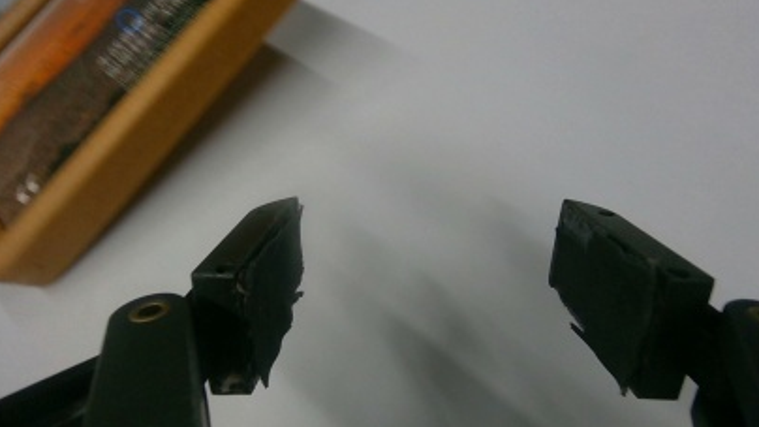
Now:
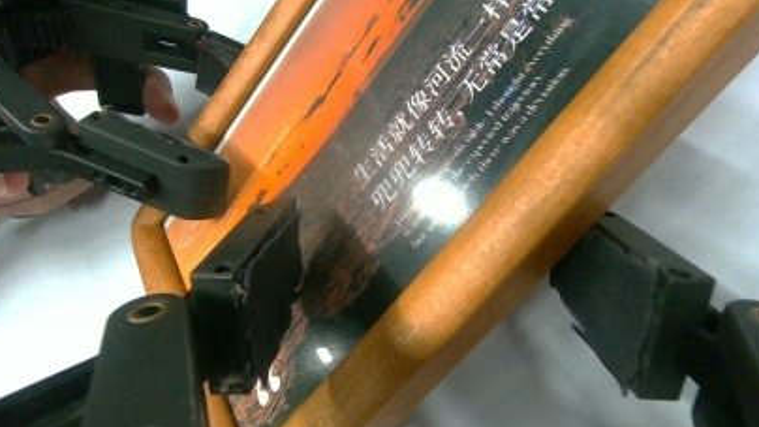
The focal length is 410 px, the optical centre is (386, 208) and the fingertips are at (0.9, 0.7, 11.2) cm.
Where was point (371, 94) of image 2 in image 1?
[117, 19]
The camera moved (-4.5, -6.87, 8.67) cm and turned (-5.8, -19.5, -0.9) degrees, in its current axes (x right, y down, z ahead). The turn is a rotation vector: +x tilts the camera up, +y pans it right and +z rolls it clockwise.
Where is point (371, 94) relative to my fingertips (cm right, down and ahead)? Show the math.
Match in image 1: (117, 19)
Lens distortion: small
Without the rotation = (117, 19) rotated by (5.8, 19.5, 0.9) degrees = (281, -5)
Parallax in y = -5 - 94 = -99 px
Pixels from centre = -5 - 208 = -213 px
Depth = (focal length × move down - pixels from centre × move ahead) / parallax = (410 × (-6.87) - (-213) × 8.67) / (-99) = (-2816.7 - (-1846.71)) / (-99) = -969.99 / (-99) = 9.8 cm
Right of the camera = (x - centre x) × depth / focal length = (371 - 386) × 9.8 / 410 = -0.4 cm
Down from the camera = (y - centre y) × depth / focal length = (94 - 208) × 9.8 / 410 = -2.7 cm
From the fingertips = (right, down, depth) - fingertips = (-0.4, -2.7, 9.8) - (0.9, 0.7, 11.2) = (-1.3, -3.4, -1.4) cm
Between the fingers? no
